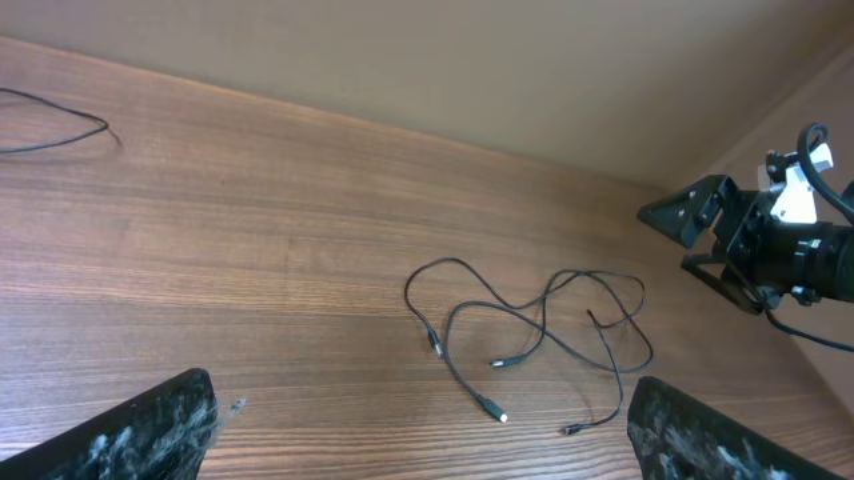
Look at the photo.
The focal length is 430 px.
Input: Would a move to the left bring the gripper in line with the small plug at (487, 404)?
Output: no
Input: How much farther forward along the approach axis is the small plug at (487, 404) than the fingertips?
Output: 0.276 m
